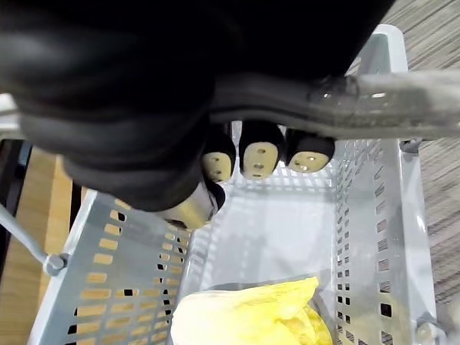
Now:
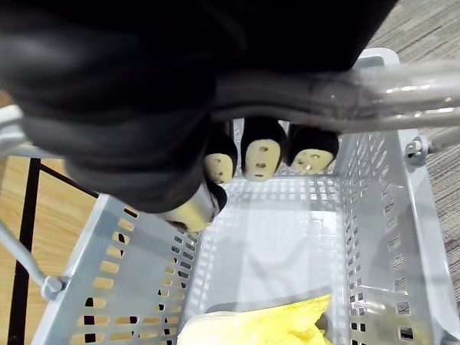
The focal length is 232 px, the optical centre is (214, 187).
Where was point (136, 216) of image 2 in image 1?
hidden
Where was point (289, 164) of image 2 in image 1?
on the gripper
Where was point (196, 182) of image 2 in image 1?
on the gripper
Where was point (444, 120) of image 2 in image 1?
on the gripper
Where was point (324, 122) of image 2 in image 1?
on the gripper
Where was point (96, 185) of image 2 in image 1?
on the gripper
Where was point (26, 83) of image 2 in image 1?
on the gripper
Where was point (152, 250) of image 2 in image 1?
hidden
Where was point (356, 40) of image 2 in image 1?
on the gripper
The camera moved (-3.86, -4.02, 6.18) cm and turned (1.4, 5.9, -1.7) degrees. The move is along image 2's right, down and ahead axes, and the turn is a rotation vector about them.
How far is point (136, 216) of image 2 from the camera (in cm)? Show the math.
Same point in image 1: hidden, so can't triangulate
Estimated depth ≈ 25.9 cm
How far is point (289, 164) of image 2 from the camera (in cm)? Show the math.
Same point in image 1: it moves with the camera, so can't triangulate
Estimated depth ≈ 9.2 cm
